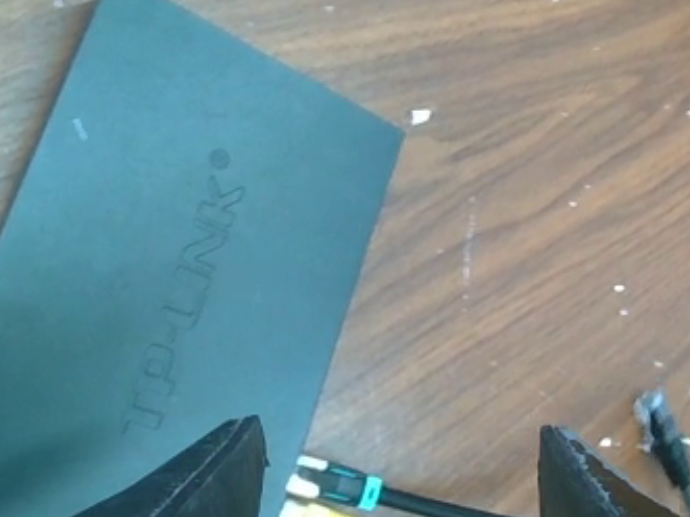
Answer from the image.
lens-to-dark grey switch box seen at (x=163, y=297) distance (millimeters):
227
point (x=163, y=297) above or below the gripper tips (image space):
above
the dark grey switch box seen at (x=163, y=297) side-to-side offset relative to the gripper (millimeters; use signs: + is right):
-69
